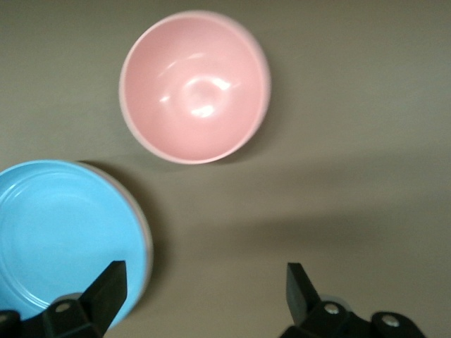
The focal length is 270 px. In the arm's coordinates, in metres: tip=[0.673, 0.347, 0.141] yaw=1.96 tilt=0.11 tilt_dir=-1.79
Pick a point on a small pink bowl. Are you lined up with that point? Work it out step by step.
Small pink bowl: at (194, 85)
Going straight down, the gripper lands at: (228, 215)
Error right in the image: about -0.033 m
Error up in the image: about 0.143 m
Image right, in the arm's axes = (cos(yaw), sin(yaw)) = (cos(1.96), sin(1.96)) = (-0.379, 0.925)
Image up, in the arm's axes = (-sin(yaw), cos(yaw)) = (-0.925, -0.379)
Move = error right * image right + error up * image up = -0.033 * (-0.379, 0.925) + 0.143 * (-0.925, -0.379) = (-0.120, -0.085) m
Goal = tip + move = (0.673, 0.347) + (-0.120, -0.085) = (0.553, 0.262) m
Distance to move = sqrt((-0.120)^2 + (-0.085)^2) = 0.147 m
Lined up (within 0.02 m)? 0.147 >= 0.02, so no
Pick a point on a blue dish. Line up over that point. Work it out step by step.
Blue dish: at (63, 239)
Going straight down, the gripper lands at: (228, 215)
Error right in the image: about -0.190 m
Error up in the image: about -0.028 m
Image right, in the arm's axes = (cos(yaw), sin(yaw)) = (cos(1.96), sin(1.96)) = (-0.379, 0.925)
Image up, in the arm's axes = (-sin(yaw), cos(yaw)) = (-0.925, -0.379)
Move = error right * image right + error up * image up = -0.190 * (-0.379, 0.925) + (-0.028) * (-0.925, -0.379) = (0.098, -0.165) m
Goal = tip + move = (0.673, 0.347) + (0.098, -0.165) = (0.771, 0.182) m
Distance to move = sqrt(0.098^2 + (-0.165)^2) = 0.192 m
Lined up already (within 0.02 m)? 0.192 >= 0.02, so no
